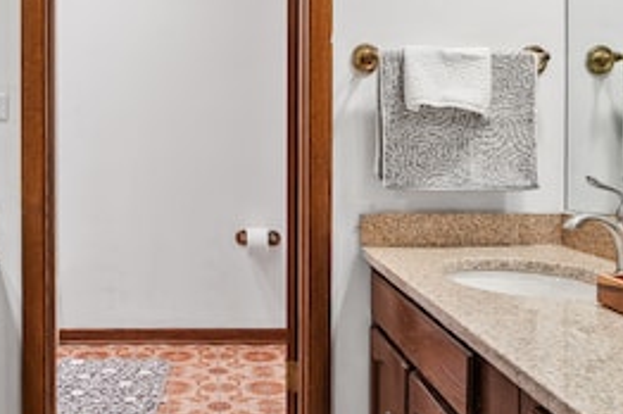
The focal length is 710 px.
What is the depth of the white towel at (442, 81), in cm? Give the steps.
Edges: (403, 81), (492, 81)
Real size ≈ 23.3 cm
Apparent size = 492 - 403 = 89 px
Distance from the camera = focal length · real size / apparent size = 710 · 23.3 / 89 = 185.9 cm
